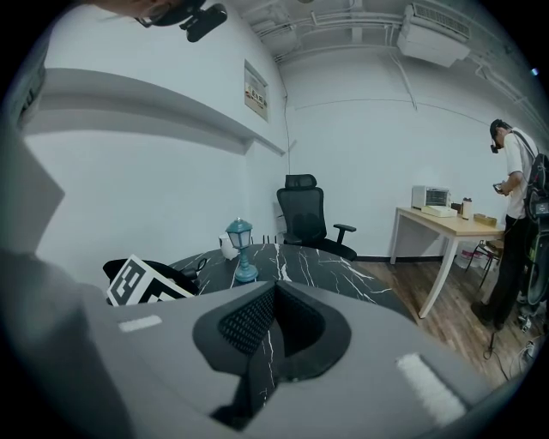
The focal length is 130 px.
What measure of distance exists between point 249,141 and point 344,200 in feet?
4.03

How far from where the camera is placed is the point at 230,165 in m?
0.91

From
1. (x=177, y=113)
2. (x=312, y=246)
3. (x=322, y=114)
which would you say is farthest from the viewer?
(x=322, y=114)

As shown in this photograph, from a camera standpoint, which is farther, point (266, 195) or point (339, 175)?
point (339, 175)

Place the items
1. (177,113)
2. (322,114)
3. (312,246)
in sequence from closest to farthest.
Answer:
(177,113), (312,246), (322,114)

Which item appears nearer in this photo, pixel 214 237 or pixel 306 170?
pixel 214 237

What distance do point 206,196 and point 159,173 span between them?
30.3 centimetres

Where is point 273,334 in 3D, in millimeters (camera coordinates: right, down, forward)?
(-5, 214, 189)

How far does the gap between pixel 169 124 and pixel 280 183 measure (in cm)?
119.7

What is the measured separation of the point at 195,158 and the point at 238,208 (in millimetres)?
489

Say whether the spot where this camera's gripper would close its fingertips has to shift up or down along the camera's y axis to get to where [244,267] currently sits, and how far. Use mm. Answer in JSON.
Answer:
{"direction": "down", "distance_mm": 96}

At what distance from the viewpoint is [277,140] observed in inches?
50.21

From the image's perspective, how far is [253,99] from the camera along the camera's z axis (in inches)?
36.07

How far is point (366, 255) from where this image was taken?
4.824ft

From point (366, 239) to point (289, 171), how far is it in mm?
1333

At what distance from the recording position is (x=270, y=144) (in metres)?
1.20

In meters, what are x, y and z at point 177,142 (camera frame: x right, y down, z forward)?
(-0.515, -0.395, 0.529)

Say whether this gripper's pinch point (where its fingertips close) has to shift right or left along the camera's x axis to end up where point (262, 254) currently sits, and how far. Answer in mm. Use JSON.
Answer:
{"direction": "left", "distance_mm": 50}

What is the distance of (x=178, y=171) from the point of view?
0.56m

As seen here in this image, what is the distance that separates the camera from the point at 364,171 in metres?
1.29

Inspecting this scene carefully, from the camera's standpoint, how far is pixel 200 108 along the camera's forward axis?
0.50 m

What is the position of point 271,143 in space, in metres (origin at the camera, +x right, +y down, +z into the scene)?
(-0.045, -0.736, 1.182)

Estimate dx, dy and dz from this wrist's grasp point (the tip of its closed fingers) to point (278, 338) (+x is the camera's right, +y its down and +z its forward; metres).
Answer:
(0.011, 0.163, 0.076)

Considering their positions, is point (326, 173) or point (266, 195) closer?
point (266, 195)

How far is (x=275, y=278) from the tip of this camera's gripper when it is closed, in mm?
275

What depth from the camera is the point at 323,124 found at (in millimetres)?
1337

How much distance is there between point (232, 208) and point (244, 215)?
0.543 feet
